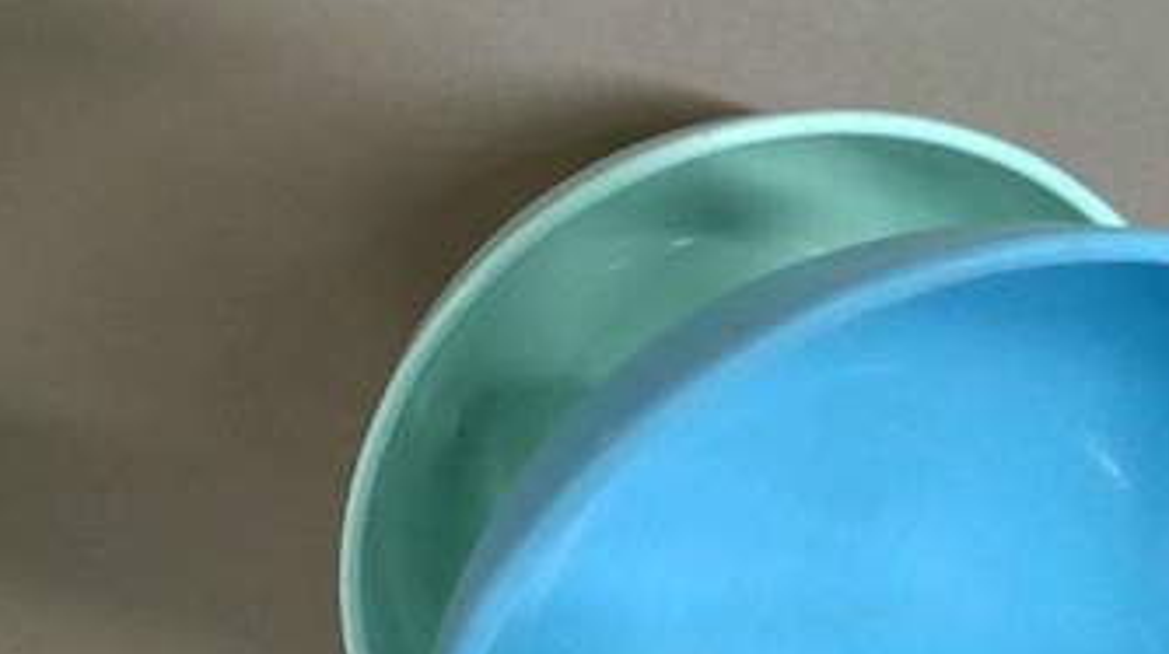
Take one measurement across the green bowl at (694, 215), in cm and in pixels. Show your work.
Real size ≈ 10.4 cm
Edges: (344, 545), (951, 126)
Size in the image = sqrt((951 - 344)^2 + (545 - 126)^2) = 738 px
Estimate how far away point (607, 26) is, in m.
0.23
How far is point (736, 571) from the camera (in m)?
0.17
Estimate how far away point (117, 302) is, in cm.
22.8
